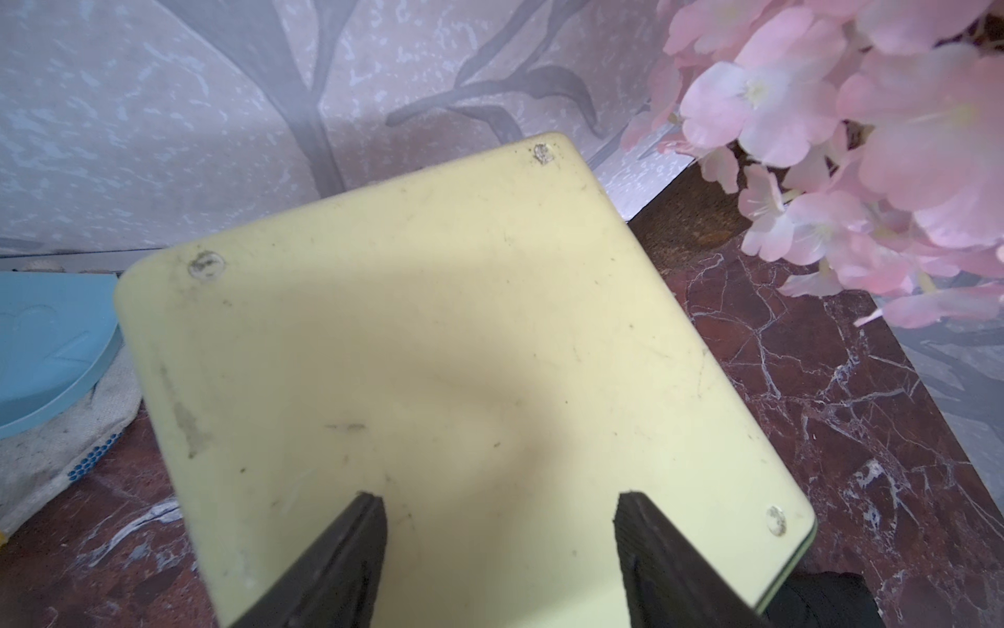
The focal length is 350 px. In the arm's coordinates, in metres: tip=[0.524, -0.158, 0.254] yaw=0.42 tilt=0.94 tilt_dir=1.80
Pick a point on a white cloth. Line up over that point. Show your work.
White cloth: at (95, 424)
Going straight down, the gripper lands at: (491, 509)
Error right in the image ≈ -0.255 m
Error up in the image ≈ 0.048 m
Image right, in the arm's axes = (cos(yaw), sin(yaw)) = (cos(0.42), sin(0.42)) = (0.913, 0.408)
Image up, in the arm's axes = (-sin(yaw), cos(yaw)) = (-0.408, 0.913)
Move = error right · image right + error up · image up = -0.255 · (0.913, 0.408) + 0.048 · (-0.408, 0.913) = (-0.252, -0.060) m
Target = tip + move = (0.524, -0.158) + (-0.252, -0.060) = (0.272, -0.218) m
Distance to move = √((-0.252)² + (-0.060)²) = 0.259 m
Already lined up (within 0.02 m)? 0.259 ≥ 0.02, so no
